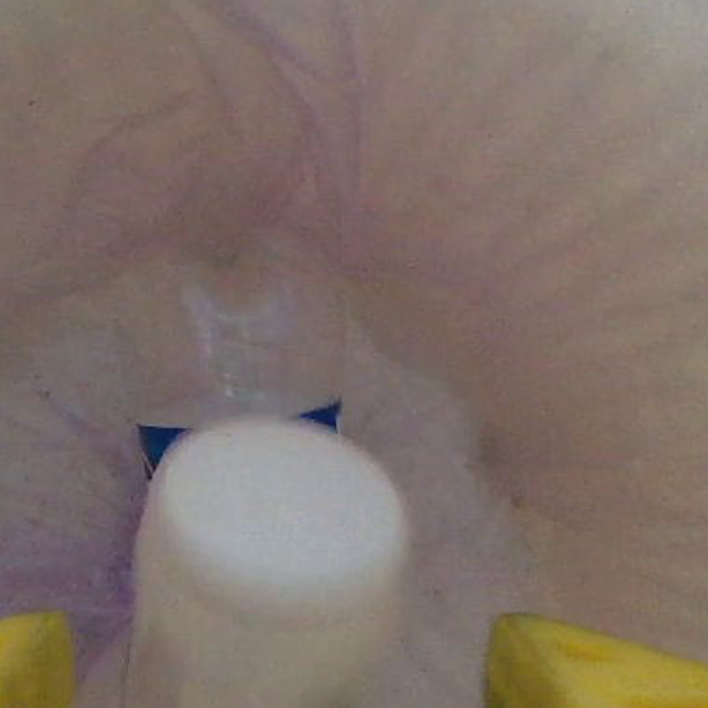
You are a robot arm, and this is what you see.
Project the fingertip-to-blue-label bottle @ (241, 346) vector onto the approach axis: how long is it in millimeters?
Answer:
121
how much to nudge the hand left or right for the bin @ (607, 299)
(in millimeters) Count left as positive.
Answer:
-69
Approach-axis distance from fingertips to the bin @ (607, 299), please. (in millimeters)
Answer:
76
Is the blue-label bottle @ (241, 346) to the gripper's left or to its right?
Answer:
left
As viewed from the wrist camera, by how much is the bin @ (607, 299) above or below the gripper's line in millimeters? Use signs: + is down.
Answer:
-10
